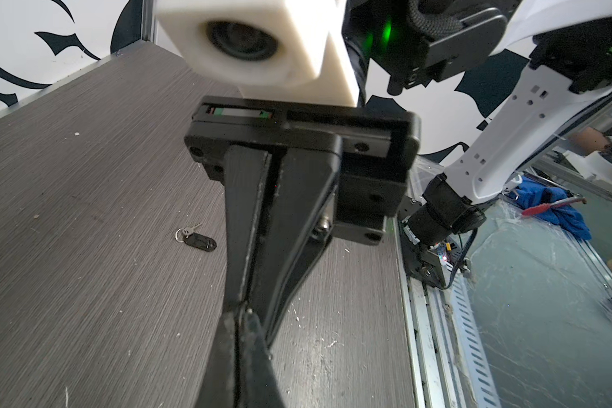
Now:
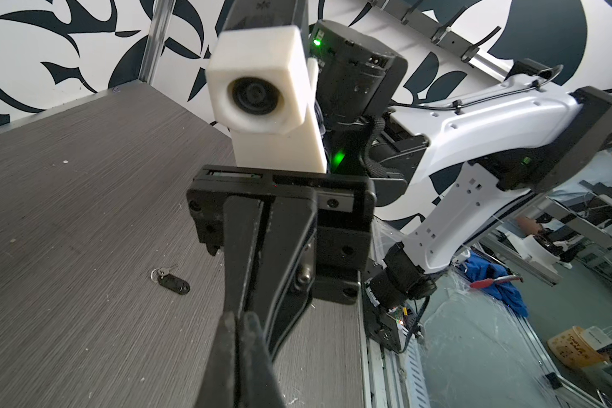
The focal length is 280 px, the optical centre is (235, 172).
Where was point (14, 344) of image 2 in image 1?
[52, 312]
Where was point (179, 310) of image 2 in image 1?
[208, 267]
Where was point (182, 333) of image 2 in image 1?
[213, 288]
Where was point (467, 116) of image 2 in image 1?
moved
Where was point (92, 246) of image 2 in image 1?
[113, 213]
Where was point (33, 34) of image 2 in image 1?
[19, 1]
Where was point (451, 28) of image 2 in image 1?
out of view
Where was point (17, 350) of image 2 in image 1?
[55, 317]
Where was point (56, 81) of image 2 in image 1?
[55, 52]
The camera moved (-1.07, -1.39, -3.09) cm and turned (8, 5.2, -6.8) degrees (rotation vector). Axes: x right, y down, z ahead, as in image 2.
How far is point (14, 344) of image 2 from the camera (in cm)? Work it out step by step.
Same point in image 1: (52, 312)
Lens distortion: small, but non-square pixels can throw off triangulation
Depth ≈ 29.2 cm
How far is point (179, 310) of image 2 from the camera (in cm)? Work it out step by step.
Same point in image 1: (208, 267)
Lens distortion: small, but non-square pixels can throw off triangulation
Depth ≈ 39.5 cm
